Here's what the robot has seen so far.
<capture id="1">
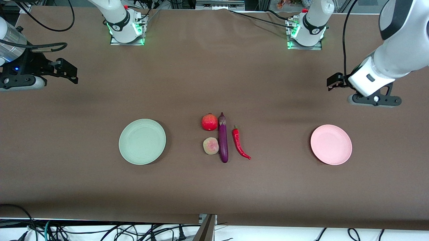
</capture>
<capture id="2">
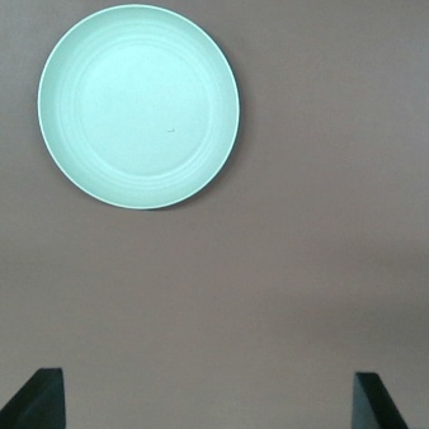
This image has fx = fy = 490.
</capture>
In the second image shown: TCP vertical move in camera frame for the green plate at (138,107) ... up
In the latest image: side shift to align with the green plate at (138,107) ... 108 millimetres to the left
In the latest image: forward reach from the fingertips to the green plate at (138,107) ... 419 millimetres
